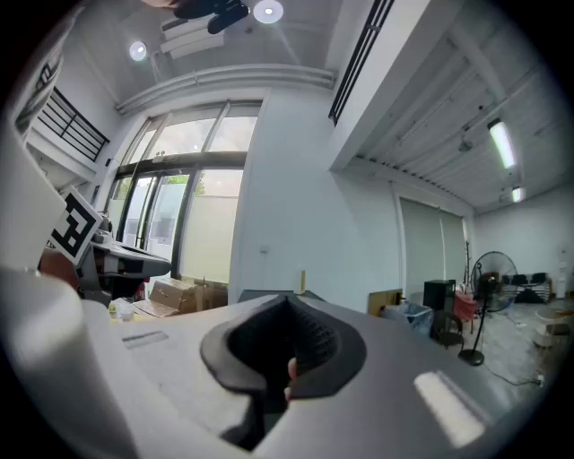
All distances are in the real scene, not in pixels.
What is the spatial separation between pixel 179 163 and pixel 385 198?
337.4cm

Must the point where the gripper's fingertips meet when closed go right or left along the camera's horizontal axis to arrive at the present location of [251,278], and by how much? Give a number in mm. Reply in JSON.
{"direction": "left", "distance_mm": 409}

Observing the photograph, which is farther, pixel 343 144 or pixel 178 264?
pixel 178 264

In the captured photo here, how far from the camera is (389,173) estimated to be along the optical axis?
70.49 inches

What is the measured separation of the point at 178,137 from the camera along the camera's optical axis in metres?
1.995

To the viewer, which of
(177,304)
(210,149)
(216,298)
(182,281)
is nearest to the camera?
(177,304)

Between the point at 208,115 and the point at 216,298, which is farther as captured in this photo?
the point at 208,115

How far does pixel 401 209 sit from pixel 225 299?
3060 millimetres

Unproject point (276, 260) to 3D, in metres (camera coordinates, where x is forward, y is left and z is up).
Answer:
(1.468, 0.143, -0.331)

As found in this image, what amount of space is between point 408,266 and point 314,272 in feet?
5.472

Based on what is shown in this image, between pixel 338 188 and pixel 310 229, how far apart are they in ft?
2.287

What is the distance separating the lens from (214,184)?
189.1 centimetres

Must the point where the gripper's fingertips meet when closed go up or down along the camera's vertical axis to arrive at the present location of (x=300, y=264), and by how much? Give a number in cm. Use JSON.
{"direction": "down", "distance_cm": 32.3}

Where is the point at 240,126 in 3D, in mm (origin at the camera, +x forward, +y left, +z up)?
(2151, 941, 2003)

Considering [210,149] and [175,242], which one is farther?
[210,149]

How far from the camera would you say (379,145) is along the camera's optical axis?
146.6 cm

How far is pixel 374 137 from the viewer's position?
1.360m

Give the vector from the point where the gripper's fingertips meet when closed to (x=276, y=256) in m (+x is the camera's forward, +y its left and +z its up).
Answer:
(1.368, 0.136, -0.239)

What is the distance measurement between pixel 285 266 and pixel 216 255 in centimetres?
97.7

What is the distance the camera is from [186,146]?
1963 millimetres

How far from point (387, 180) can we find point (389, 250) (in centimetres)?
114.6

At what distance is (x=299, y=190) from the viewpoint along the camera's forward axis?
1.647 meters

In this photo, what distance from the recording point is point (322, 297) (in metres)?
1.438

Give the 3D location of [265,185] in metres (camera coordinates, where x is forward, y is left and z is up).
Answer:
(1.617, 0.306, 0.565)

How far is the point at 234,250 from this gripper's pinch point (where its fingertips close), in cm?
145.6

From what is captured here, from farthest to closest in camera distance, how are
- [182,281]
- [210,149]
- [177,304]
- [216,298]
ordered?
[210,149], [216,298], [182,281], [177,304]

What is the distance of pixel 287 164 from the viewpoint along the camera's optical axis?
170.4cm
